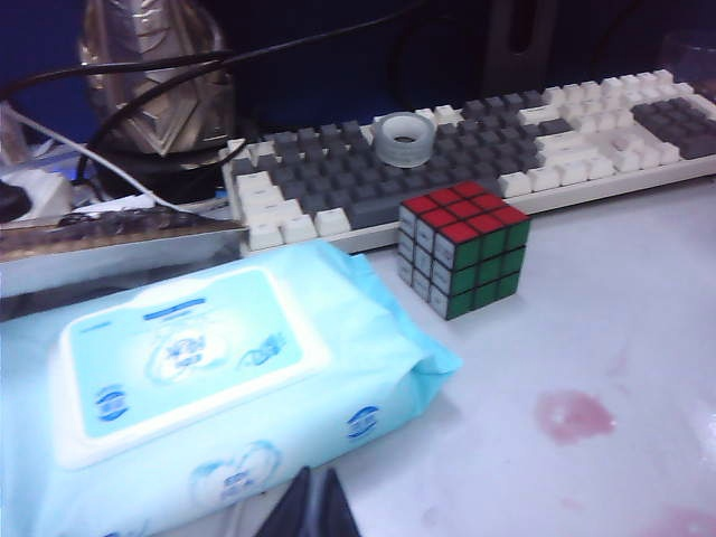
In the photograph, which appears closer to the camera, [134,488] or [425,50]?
[134,488]

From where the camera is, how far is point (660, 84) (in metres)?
0.488

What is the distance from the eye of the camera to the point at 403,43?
52.2 cm

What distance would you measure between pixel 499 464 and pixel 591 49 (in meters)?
0.489

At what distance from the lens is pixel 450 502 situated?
0.727ft

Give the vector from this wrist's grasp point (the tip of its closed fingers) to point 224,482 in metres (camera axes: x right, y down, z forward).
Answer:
(-0.043, 0.040, 0.093)

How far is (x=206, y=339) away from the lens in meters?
0.222

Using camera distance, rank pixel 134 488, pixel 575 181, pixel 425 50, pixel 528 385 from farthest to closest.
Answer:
pixel 425 50 → pixel 575 181 → pixel 528 385 → pixel 134 488

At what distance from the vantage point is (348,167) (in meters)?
0.398

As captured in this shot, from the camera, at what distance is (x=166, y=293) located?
244 mm

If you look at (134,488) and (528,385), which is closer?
(134,488)

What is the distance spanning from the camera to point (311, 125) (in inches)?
22.06

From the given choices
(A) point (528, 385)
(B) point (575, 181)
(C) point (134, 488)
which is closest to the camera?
(C) point (134, 488)

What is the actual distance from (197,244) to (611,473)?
0.829 feet

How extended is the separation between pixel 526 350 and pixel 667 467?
86 millimetres

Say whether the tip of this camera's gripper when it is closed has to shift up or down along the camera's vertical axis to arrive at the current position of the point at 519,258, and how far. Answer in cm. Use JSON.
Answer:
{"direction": "up", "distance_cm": 4.5}

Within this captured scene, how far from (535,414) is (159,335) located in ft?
0.602

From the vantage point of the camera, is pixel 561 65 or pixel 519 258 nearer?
pixel 519 258

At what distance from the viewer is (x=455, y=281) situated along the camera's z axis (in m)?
0.294

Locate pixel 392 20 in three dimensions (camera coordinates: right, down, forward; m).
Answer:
(0.024, -0.241, 0.494)

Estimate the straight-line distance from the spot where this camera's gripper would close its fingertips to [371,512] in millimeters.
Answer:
141

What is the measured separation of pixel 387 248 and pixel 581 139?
0.191 meters

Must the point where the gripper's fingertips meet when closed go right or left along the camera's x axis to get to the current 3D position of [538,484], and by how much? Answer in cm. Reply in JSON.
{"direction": "right", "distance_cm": 8.5}

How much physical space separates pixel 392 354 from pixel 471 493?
0.071m

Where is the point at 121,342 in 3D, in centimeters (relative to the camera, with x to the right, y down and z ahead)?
(-10.7, 3.2, 22.2)

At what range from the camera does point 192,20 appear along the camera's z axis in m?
0.403

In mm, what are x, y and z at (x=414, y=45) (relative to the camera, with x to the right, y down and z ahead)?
(48, -232, 527)
